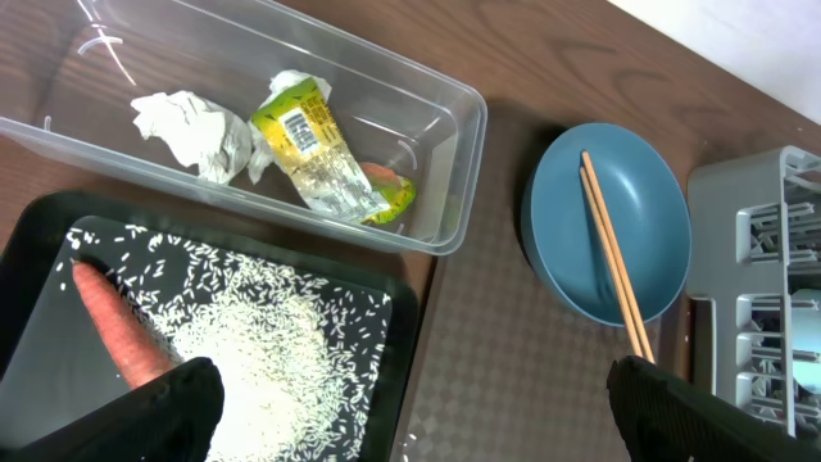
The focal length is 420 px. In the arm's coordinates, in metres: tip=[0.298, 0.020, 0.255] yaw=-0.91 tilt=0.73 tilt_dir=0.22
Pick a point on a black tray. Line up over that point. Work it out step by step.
Black tray: at (55, 211)
Spot straight below the gripper: (296, 330)
Gap right in the image ~ -0.170 m
Gap up in the image ~ 0.083 m
Image right, in the arm's axes = (cos(yaw), sin(yaw)) = (cos(-0.91), sin(-0.91)) = (0.614, -0.790)
Image up, in the arm's axes = (-sin(yaw), cos(yaw)) = (0.790, 0.614)
Move = gap right * image right + gap up * image up = -0.170 * (0.614, -0.790) + 0.083 * (0.790, 0.614) = (-0.039, 0.185) m
Target = tip + move = (0.298, 0.020) + (-0.039, 0.185) = (0.259, 0.205) m
Distance to move = sqrt((-0.039)**2 + 0.185**2) = 0.189 m
Lined up before moving (within 0.02 m)? 0.189 >= 0.02, so no
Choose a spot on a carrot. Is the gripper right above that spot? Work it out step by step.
Carrot: at (144, 363)
Spot straight below the gripper: (296, 330)
Gap right in the image ~ -0.100 m
Gap up in the image ~ -0.021 m
Image right, in the arm's axes = (cos(yaw), sin(yaw)) = (cos(-0.91), sin(-0.91)) = (0.614, -0.790)
Image up, in the arm's axes = (-sin(yaw), cos(yaw)) = (0.790, 0.614)
Move = gap right * image right + gap up * image up = -0.100 * (0.614, -0.790) + (-0.021) * (0.790, 0.614) = (-0.078, 0.066) m
Target = tip + move = (0.298, 0.020) + (-0.078, 0.066) = (0.220, 0.086) m
Distance to move = sqrt((-0.078)**2 + 0.066**2) = 0.102 m
Lined up (within 0.02 m)? 0.102 >= 0.02, so no
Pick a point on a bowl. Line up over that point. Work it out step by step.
Bowl: at (636, 180)
Spot straight below the gripper: (296, 330)
Gap right in the image ~ 0.352 m
Gap up in the image ~ 0.160 m
Image right, in the arm's axes = (cos(yaw), sin(yaw)) = (cos(-0.91), sin(-0.91)) = (0.614, -0.790)
Image up, in the arm's axes = (-sin(yaw), cos(yaw)) = (0.790, 0.614)
Move = gap right * image right + gap up * image up = 0.352 * (0.614, -0.790) + 0.160 * (0.790, 0.614) = (0.343, -0.180) m
Target = tip + move = (0.298, 0.020) + (0.343, -0.180) = (0.641, -0.160) m
Distance to move = sqrt(0.343**2 + (-0.180)**2) = 0.387 m
Lined up before moving (within 0.02 m)? 0.387 >= 0.02, so no
